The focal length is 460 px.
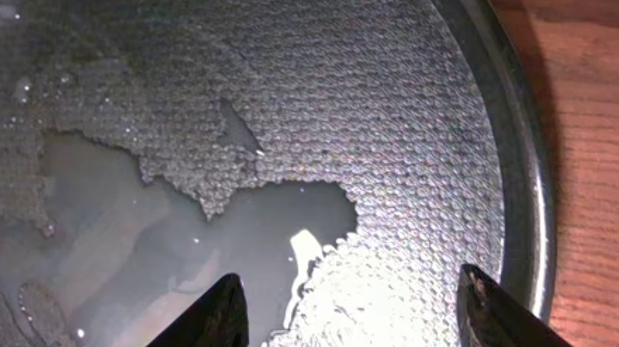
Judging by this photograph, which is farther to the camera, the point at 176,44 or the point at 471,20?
the point at 176,44

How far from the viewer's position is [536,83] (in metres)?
0.169

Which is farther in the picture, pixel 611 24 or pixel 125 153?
pixel 125 153

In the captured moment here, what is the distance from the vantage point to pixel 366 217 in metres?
0.201

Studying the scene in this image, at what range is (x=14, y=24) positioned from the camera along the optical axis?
245 mm

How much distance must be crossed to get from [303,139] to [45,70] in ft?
0.482

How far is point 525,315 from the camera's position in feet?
0.230

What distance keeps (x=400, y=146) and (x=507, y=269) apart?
66 millimetres

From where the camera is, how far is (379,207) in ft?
0.651

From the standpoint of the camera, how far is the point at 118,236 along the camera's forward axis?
250mm

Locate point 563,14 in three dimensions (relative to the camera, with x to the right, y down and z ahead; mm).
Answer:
(96, -60, 161)

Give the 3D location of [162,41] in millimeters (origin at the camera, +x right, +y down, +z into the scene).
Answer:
(-70, -63, 218)

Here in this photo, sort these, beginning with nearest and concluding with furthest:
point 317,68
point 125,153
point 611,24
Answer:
1. point 611,24
2. point 317,68
3. point 125,153

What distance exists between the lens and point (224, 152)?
21.9 centimetres

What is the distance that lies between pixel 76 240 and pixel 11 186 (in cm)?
5.1

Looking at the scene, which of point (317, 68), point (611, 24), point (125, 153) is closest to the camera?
point (611, 24)

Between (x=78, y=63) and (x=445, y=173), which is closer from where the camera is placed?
(x=445, y=173)

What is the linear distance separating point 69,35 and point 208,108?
0.087m

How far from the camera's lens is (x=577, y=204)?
0.569ft

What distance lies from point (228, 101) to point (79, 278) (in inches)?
5.44

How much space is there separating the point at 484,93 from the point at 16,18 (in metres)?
0.239

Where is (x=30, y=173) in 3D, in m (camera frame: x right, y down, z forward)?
(-0.154, -0.001, 0.262)

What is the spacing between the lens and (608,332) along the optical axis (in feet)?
0.588
